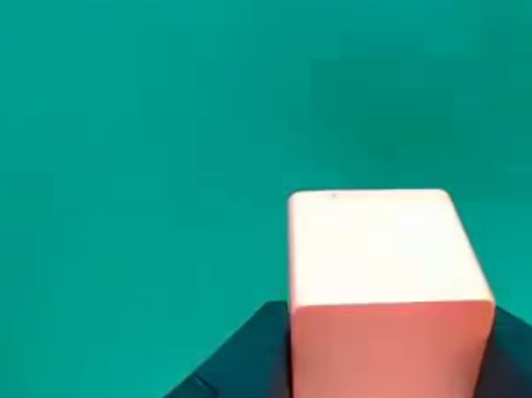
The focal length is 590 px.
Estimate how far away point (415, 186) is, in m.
0.139
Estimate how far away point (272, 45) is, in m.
0.135
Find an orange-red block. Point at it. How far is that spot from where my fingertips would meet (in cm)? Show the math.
Where the fingertips would meet: at (392, 331), depth: about 10.9 cm
Orange-red block: at (393, 300), depth: about 8.4 cm
Ahead = object depth - fingertip depth = 8.4 - 10.9 = -2.5 cm
Right of the fingertips: about -0.2 cm
Down from the fingertips: about -0.9 cm
Straight-line distance = sqrt(ahead^2 + right^2 + down^2) = sqrt((-2.5)^2 + (-0.2)^2 + (-0.9)^2) = 2.7 cm
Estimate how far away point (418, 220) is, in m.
0.100
